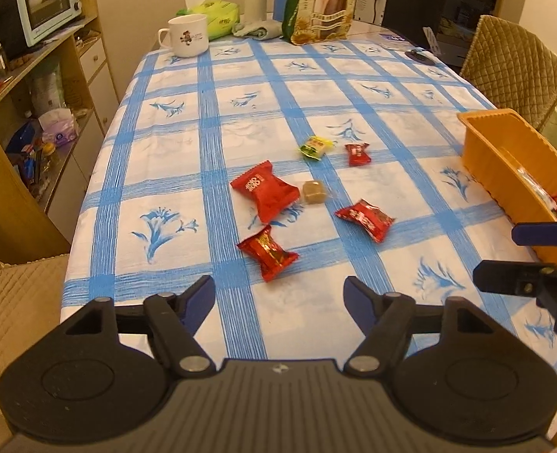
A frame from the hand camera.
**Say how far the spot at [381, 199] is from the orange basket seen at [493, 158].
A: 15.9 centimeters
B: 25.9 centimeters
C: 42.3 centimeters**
A: 15.9 centimeters

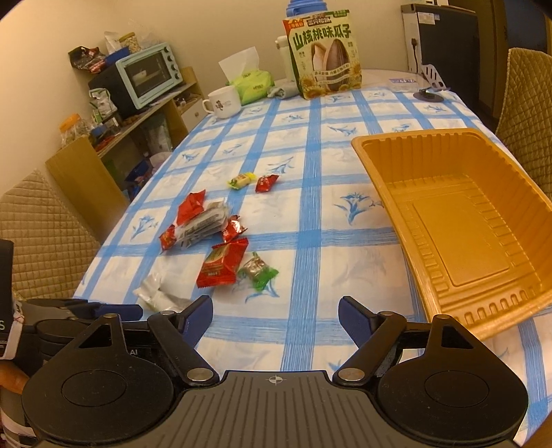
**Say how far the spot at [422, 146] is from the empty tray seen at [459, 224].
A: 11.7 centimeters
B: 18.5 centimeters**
A: 11.7 centimeters

